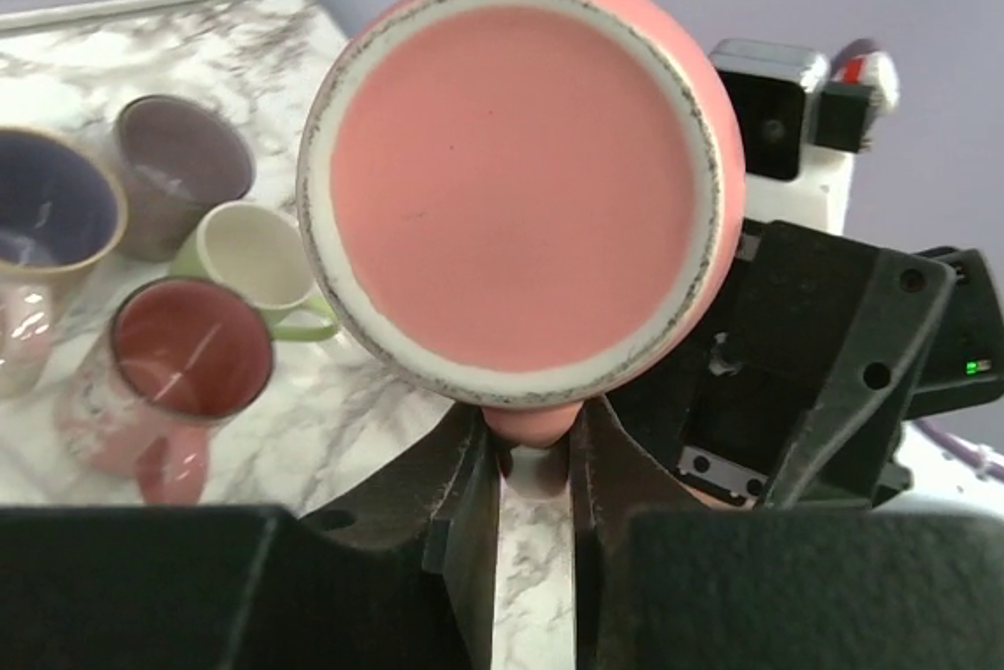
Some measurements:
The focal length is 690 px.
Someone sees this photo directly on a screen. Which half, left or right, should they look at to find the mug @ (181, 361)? Left
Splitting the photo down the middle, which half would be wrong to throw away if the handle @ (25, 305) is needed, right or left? Left
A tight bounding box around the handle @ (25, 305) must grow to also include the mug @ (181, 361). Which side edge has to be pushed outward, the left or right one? Right
